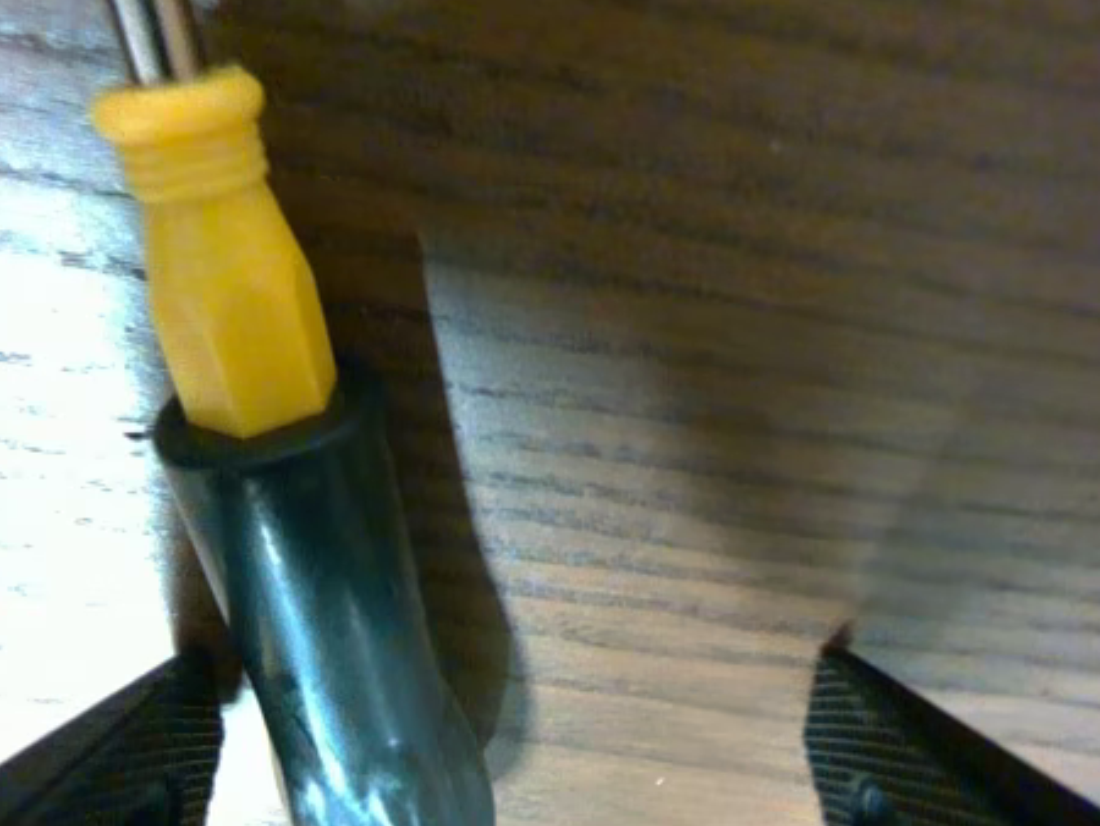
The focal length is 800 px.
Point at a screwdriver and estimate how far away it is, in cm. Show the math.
Position in the image: (267, 431)
Endpoints: (164, 464), (381, 406)
Apparent span = √((381 - 164)² + (464 - 406)²) = 225 px
True span ≈ 1.7 cm
Depth = focal length × true span / apparent span = 800 × 1.7 / 225 = 6.0 cm
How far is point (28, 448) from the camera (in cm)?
7.8
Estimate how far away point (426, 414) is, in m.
0.074
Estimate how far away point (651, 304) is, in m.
0.068
